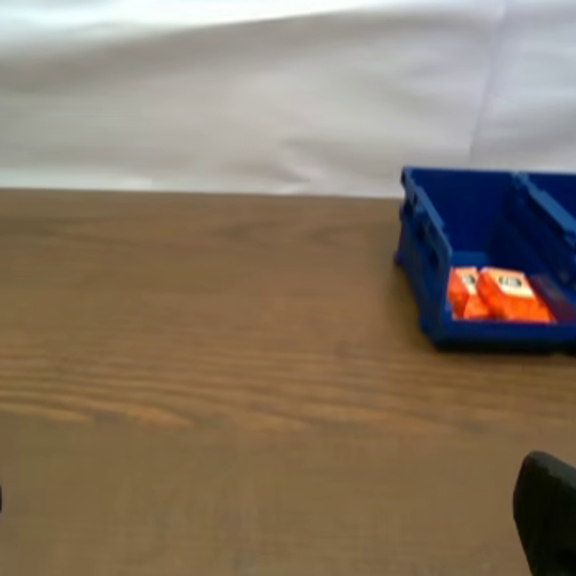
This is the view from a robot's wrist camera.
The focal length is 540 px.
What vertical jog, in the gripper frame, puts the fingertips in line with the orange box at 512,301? Down by 10.4 cm
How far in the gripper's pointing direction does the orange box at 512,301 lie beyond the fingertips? About 27.2 cm
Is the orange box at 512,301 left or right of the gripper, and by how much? Right by 17.1 cm
